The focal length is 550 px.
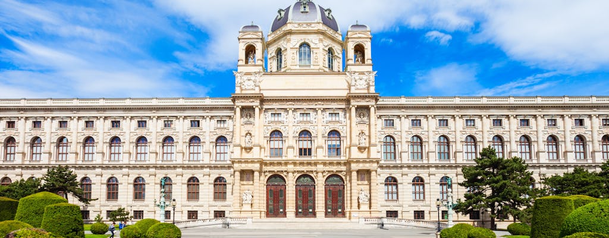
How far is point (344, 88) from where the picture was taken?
211 feet

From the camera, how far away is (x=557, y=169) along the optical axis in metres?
64.2

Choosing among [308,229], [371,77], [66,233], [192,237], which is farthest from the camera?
[371,77]

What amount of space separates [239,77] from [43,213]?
115ft

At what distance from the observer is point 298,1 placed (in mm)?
75188

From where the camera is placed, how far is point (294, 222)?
180ft

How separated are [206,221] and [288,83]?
1885cm

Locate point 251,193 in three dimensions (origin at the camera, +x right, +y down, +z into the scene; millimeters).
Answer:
(-5771, 8118, 60281)

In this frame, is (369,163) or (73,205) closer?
(73,205)

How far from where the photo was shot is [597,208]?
20156 millimetres

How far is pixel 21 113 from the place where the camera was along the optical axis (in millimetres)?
66875

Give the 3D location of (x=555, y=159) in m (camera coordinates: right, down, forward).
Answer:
(29.81, 4.77, 65.38)

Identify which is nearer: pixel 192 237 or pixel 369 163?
pixel 192 237

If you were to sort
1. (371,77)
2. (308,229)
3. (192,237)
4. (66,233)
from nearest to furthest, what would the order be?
(66,233)
(192,237)
(308,229)
(371,77)

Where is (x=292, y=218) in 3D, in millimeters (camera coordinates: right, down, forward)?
(-1335, 10840, 60188)

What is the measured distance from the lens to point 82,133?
2623 inches

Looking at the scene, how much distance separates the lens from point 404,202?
211ft

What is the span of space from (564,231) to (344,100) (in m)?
43.3

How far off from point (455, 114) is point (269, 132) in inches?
884

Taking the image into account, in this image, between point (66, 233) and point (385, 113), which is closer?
point (66, 233)

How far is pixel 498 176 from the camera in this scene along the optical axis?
2080 inches

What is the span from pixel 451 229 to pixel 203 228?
91.0 feet

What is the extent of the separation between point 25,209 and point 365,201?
36472 millimetres
